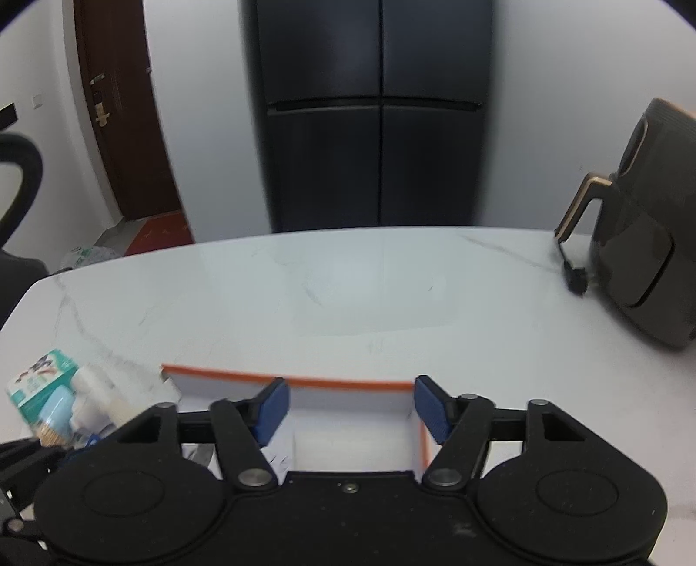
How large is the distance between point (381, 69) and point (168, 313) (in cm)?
104.0

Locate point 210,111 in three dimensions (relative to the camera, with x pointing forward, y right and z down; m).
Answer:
(0.924, -0.494, -0.689)

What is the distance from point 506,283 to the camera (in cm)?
40.4

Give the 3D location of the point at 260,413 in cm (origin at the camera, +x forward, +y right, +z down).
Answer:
(9.9, -2.9, 3.5)

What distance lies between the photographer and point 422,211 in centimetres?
132.8

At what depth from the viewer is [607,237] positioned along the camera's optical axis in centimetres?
34.5

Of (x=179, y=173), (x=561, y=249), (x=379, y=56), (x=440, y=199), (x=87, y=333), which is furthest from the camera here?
(x=440, y=199)

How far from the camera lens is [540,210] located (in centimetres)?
89.3

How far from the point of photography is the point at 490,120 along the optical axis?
3.489 ft

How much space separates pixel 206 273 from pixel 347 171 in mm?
899

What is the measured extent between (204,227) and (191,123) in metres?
0.455

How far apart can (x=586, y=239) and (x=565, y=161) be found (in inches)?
17.23

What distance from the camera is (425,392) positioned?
0.389 ft

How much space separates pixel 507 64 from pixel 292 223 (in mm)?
1089

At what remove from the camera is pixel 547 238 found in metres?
0.483

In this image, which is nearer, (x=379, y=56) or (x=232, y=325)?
(x=232, y=325)

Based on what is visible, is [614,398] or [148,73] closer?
[614,398]

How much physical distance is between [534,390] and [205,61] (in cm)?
124.7

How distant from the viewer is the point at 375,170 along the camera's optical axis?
3.869 feet

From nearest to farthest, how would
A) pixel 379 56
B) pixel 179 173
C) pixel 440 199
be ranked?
pixel 379 56, pixel 179 173, pixel 440 199

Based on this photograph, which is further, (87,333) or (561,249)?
(561,249)

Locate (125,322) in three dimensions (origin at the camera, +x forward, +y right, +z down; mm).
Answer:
(371, -310, 22)

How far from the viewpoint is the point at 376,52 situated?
2.816 ft
